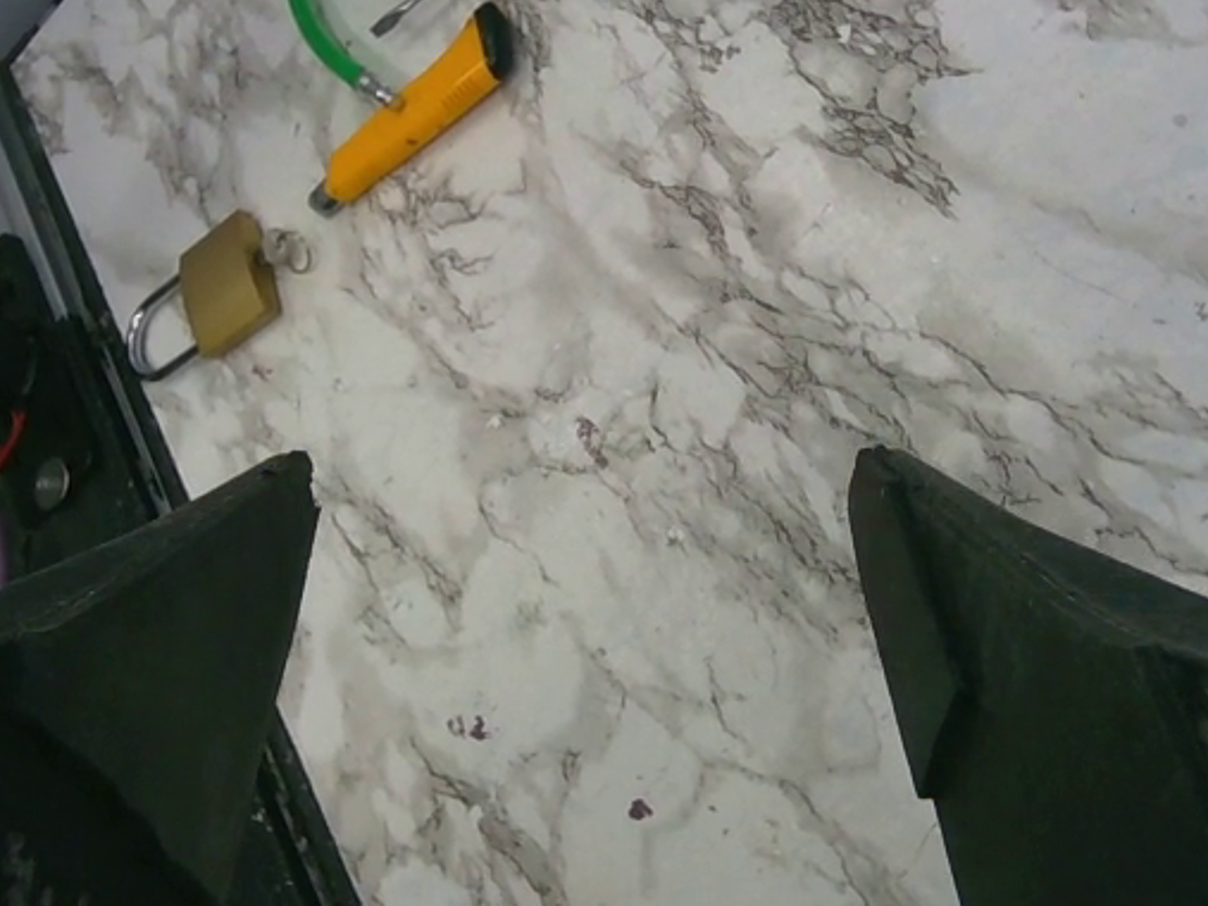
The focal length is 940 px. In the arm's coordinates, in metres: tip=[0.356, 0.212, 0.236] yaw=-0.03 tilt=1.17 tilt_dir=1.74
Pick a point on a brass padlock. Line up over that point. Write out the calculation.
Brass padlock: pixel (227, 282)
Spot straight below the gripper: (863, 540)
Error right in the picture: about -0.321 m
Error up in the picture: about 0.144 m
Picture right, in the arm's axes = (cos(yaw), sin(yaw)) = (cos(-0.03), sin(-0.03)) = (1.000, -0.030)
Picture up, in the arm's axes = (-sin(yaw), cos(yaw)) = (0.030, 1.000)
Move = error right * picture right + error up * picture up = -0.321 * (1.000, -0.030) + 0.144 * (0.030, 1.000) = (-0.317, 0.154) m
Target = tip + move = (0.356, 0.212) + (-0.317, 0.154) = (0.039, 0.366) m
Length of the move = sqrt((-0.317)^2 + 0.154^2) = 0.352 m
Lined up to begin with (within 0.02 m)? 0.352 >= 0.02, so no
